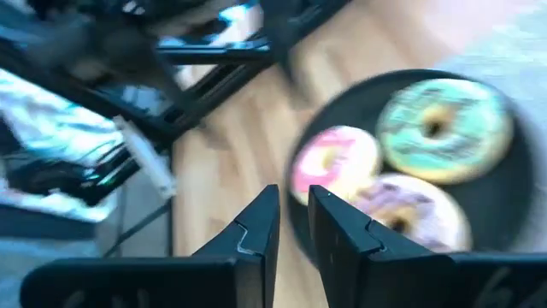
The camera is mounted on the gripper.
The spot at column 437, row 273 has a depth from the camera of 1.5 inches.
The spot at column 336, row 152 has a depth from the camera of 9.5 inches.
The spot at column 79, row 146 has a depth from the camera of 23.9 inches.
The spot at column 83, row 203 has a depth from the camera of 23.5 inches.
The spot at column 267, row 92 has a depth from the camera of 15.9 inches.
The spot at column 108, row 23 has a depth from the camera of 6.2 inches.
